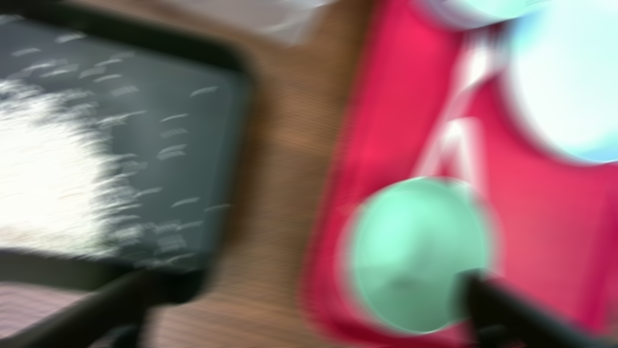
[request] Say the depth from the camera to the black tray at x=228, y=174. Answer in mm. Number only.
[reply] 249
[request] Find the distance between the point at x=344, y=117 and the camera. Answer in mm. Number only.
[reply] 272
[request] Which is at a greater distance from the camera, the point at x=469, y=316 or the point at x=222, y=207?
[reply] point at x=222, y=207
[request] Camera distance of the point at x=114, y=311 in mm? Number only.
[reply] 76
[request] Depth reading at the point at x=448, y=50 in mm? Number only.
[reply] 282
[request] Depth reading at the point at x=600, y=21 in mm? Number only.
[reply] 301
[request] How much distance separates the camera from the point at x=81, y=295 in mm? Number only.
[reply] 243
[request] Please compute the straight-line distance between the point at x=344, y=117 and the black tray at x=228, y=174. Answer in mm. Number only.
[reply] 109
